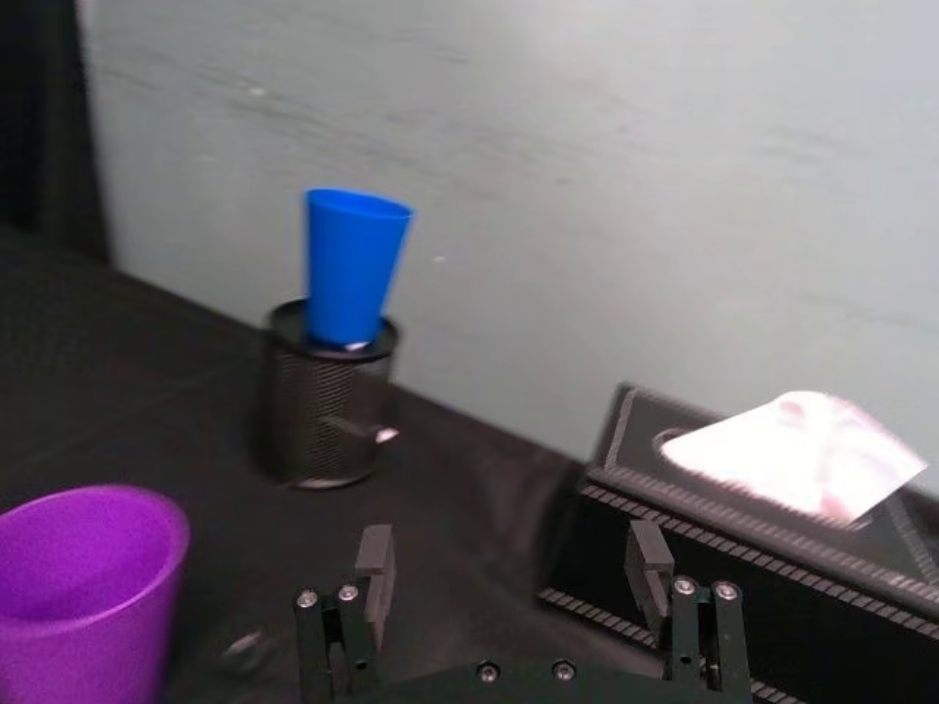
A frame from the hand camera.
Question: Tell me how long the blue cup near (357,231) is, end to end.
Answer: Approximately 9.4 centimeters.

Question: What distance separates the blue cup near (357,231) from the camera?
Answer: Approximately 31.1 centimeters.

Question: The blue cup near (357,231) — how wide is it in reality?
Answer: Approximately 4.9 centimeters.

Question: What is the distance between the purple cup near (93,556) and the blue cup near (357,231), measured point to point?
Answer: Approximately 19.1 centimeters.

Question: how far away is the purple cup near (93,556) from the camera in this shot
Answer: Approximately 22.5 centimeters.

